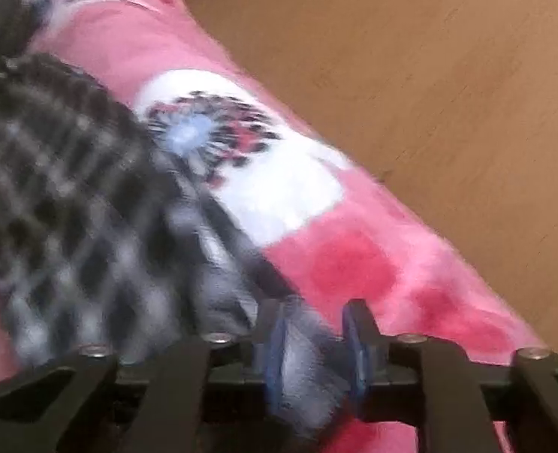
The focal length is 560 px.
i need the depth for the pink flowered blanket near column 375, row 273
approx. 26.0 centimetres
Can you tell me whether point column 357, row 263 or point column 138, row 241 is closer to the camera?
point column 357, row 263
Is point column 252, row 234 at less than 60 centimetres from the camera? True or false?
true
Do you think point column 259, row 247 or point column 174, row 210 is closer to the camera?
point column 259, row 247
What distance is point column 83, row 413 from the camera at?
approx. 7.4 centimetres
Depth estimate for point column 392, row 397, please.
approx. 9.0 centimetres
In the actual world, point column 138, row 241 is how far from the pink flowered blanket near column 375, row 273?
approx. 15.4 centimetres
